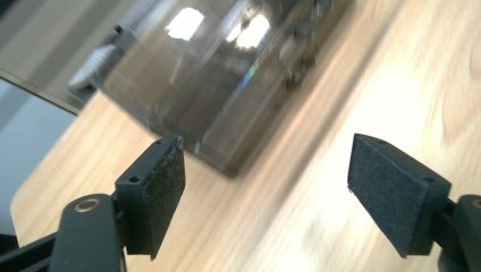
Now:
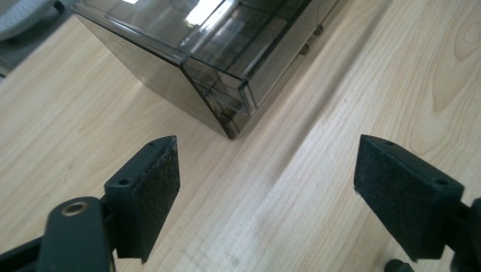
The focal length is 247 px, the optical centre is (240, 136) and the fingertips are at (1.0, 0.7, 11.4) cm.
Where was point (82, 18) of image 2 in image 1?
[104, 94]
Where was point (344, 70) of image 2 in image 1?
[342, 100]
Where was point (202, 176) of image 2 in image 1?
[205, 216]
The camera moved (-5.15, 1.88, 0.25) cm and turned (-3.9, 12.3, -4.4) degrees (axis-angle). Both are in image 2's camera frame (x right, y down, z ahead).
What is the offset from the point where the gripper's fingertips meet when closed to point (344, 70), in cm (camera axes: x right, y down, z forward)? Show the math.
Match in image 1: (342, 100)
Lens distortion: small
Without the rotation = (342, 100) rotated by (3.9, -12.3, 4.4) degrees = (288, 91)
Parallax in x = 288 − 344 = -56 px
Pixels from centre = 288 − 240 = 48 px
Depth = (focal length × move right − pixels from centre × move ahead) / parallax = (247 × (-5.15) − 48 × 0.25) / (-56) = (-1272.05 − 12) / (-56) = -1284.05 / (-56) = 22.9 cm
Right of the camera = (x − centre x) × depth / focal length = (344 − 240) × 22.9 / 247 = 9.6 cm
Down from the camera = (y − centre y) × depth / focal length = (70 − 136) × 22.9 / 247 = -6.1 cm
Offset = (right, down, depth) − fingertips = (9.6, -6.1, 22.9) − (1.0, 0.7, 11.4) = (8.6, -6.8, 11.5) cm
If I closed now, would that point be between the fingertips? no
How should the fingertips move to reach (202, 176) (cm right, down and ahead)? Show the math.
Match in image 1: (205, 216)
Lens distortion: small
Without the rotation = (205, 216) rotated by (3.9, -12.3, 4.4) degrees = (144, 197)
Parallax in x = 144 − 202 = -58 px
Pixels from centre = 144 − 240 = -96 px
Depth = (focal length × move right − pixels from centre × move ahead) / parallax = (247 × (-5.15) − (-96) × 0.25) / (-58) = (-1272.05 − (-24)) / (-58) = -1248.05 / (-58) = 21.5 cm
Right of the camera = (x − centre x) × depth / focal length = (202 − 240) × 21.5 / 247 = -3.3 cm
Down from the camera = (y − centre y) × depth / focal length = (176 − 136) × 21.5 / 247 = 3.5 cm
Offset = (right, down, depth) − fingertips = (-3.3, 3.5, 21.5) − (1.0, 0.7, 11.4) = (-4.3, 2.8, 10.1) cm
If I closed now, would that point be between the fingertips? no
